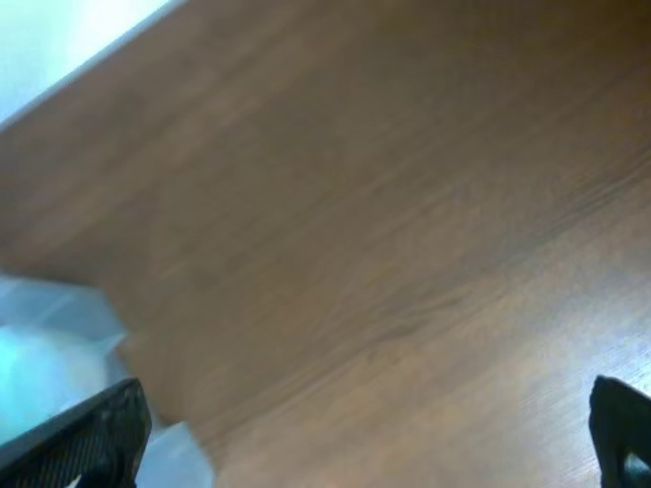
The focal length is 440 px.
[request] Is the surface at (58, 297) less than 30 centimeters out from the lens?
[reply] No
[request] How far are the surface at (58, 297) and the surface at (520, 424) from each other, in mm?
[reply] 450 millimeters
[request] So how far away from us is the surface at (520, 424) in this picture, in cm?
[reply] 38.4 centimeters
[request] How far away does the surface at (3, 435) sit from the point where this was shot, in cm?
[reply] 39.9 centimeters
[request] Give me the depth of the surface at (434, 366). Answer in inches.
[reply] 15.8 inches
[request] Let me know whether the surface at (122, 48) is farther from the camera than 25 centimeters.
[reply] Yes
